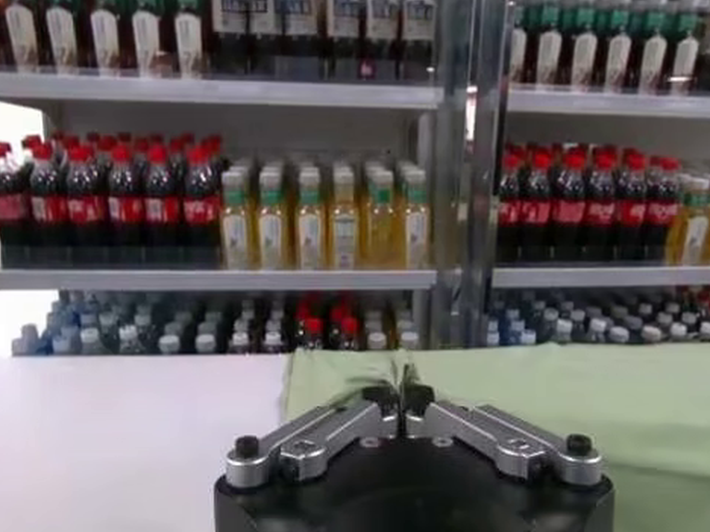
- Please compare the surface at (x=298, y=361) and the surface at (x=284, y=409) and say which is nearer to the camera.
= surface at (x=284, y=409)
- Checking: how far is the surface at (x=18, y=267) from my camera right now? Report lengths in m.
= 0.977
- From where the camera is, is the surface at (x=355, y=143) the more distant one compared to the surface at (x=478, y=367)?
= yes
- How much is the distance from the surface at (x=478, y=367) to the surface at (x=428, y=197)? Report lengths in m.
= 0.607
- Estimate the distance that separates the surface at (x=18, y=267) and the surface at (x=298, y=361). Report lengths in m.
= 0.796
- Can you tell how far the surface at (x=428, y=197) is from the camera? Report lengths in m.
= 1.026
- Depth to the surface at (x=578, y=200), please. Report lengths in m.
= 1.029
